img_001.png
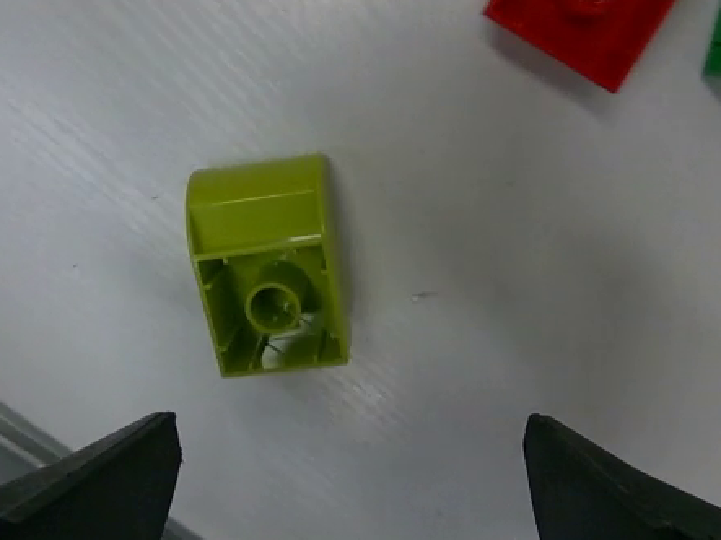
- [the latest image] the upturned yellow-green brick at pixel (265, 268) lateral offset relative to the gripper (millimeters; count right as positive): -20
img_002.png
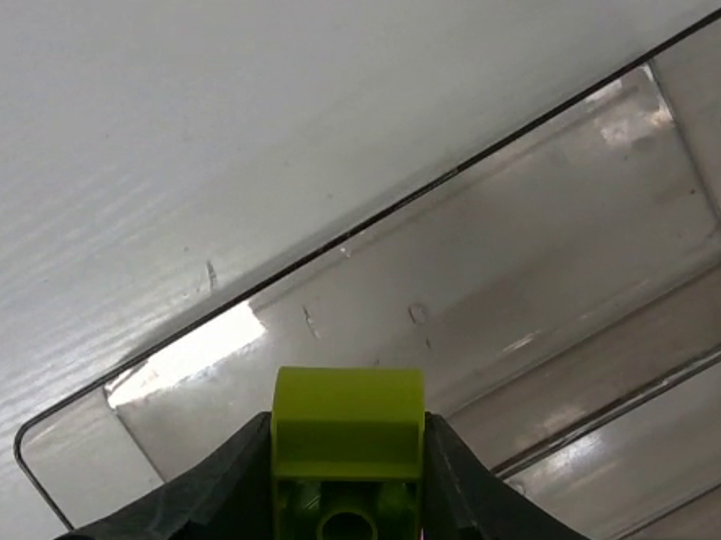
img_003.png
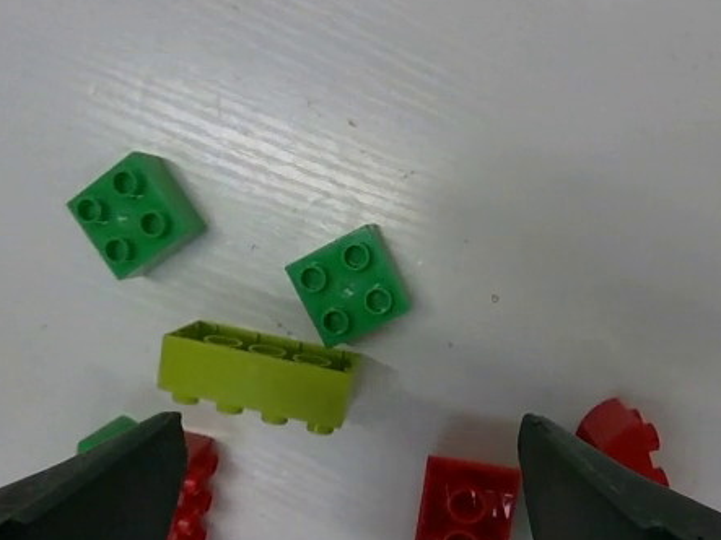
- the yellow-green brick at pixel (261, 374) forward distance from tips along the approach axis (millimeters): 45
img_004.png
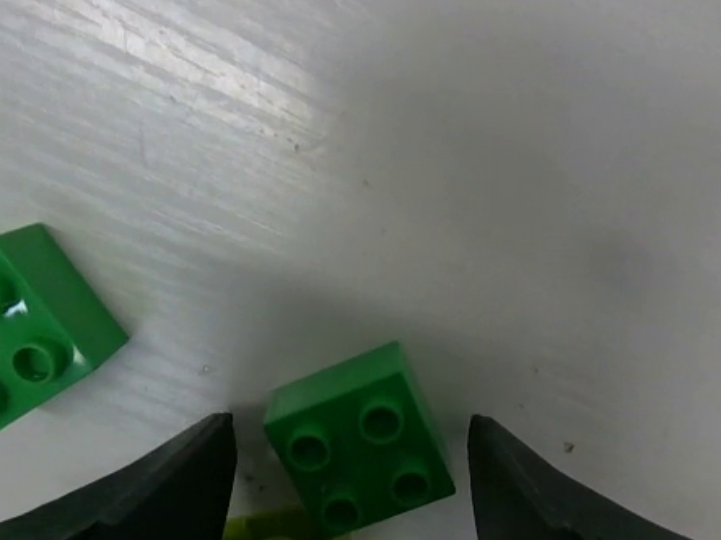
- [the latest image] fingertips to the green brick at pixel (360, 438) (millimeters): 20
